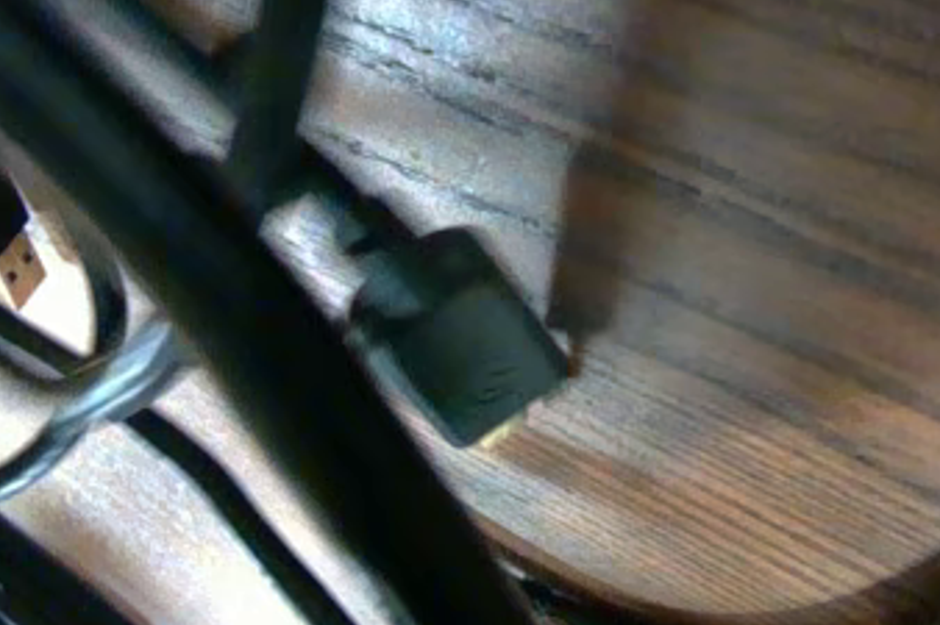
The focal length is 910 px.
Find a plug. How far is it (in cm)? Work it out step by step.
Position in the image: (449, 331)
Opposite edges: (384, 248), (513, 420)
Span in pixels = sqrt((513 - 384)**2 + (420 - 248)**2) = 215 px
Physical span ~ 2.1 cm
Depth = focal length * physical span / span in pixels = 910 * 2.1 / 215 = 8.9 cm
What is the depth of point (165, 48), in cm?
10.6
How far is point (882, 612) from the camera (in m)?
0.10
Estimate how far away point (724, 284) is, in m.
0.08
